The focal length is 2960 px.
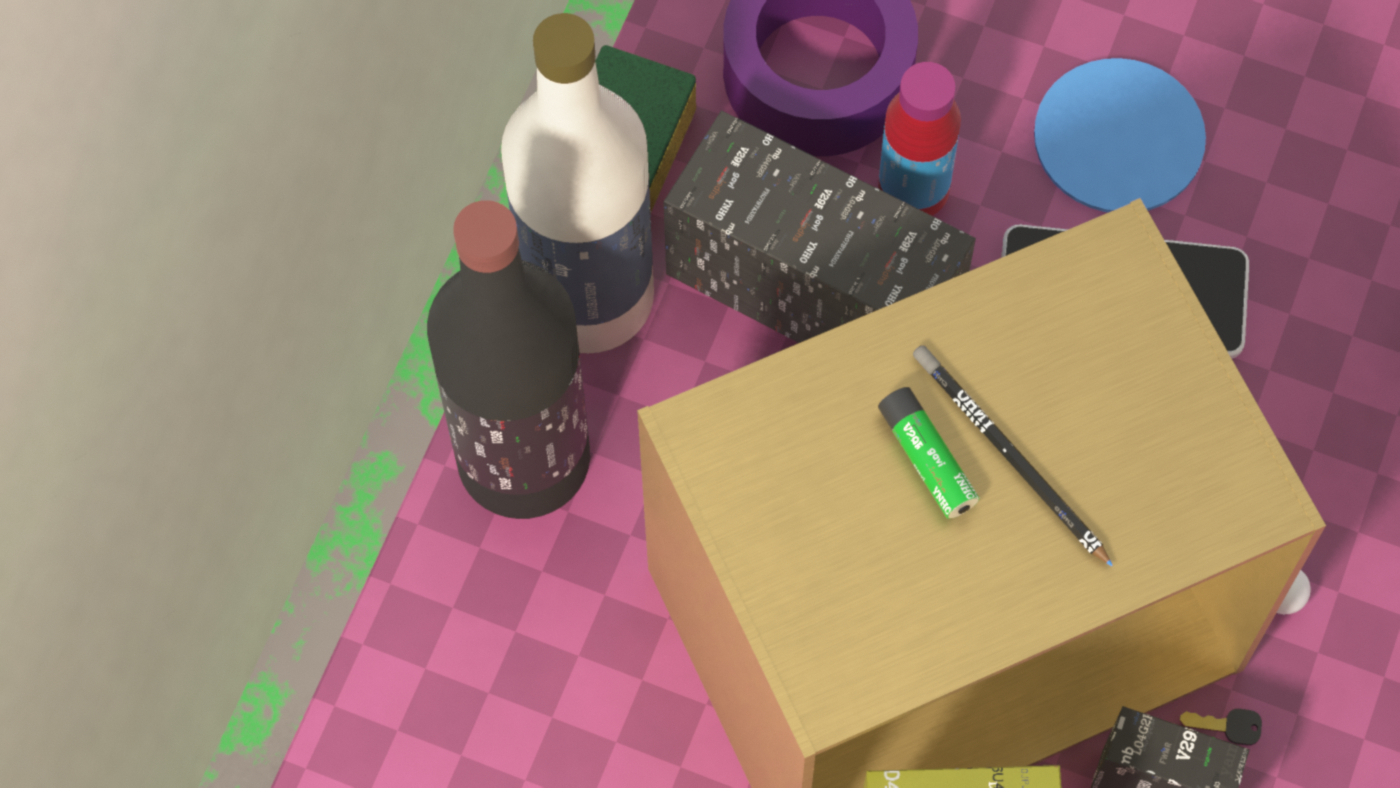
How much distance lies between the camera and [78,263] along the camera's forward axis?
164.9cm

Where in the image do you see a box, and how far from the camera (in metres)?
(798, 235), 1.622 metres

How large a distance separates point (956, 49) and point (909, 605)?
492mm

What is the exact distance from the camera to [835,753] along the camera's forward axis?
5.276 ft

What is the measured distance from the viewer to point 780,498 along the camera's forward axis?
4.646 ft

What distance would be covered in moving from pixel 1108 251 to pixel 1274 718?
31.3 centimetres

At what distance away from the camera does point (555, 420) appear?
1552 mm

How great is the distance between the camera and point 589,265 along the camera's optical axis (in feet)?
5.224

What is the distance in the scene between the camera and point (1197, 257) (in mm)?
1715

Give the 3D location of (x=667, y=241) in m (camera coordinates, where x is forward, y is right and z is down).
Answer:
(1.677, -0.018, -0.086)

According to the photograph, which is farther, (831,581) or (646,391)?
(646,391)

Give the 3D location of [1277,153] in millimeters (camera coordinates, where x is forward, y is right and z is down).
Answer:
(1749, 341, -142)

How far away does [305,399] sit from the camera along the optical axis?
7.173 ft

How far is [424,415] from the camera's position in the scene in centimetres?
239.4

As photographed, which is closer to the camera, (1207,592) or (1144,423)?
(1144,423)

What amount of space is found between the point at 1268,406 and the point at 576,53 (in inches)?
19.33

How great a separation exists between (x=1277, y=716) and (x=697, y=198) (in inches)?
16.77

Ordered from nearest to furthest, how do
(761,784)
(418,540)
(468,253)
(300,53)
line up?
1. (468,253)
2. (761,784)
3. (418,540)
4. (300,53)
